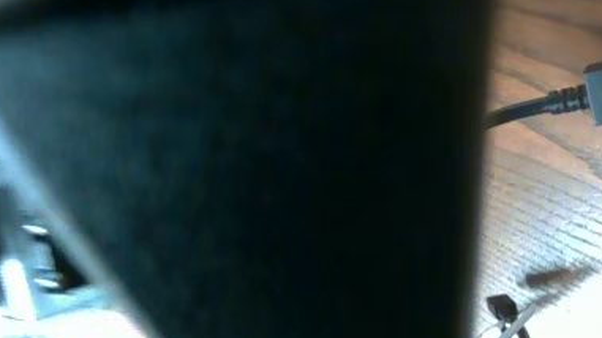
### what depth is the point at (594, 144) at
209mm

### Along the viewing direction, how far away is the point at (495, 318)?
258mm

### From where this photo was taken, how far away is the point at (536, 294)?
237mm

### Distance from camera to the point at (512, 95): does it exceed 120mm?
yes

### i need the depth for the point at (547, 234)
230mm

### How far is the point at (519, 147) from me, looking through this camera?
239mm

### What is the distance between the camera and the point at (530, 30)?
229mm

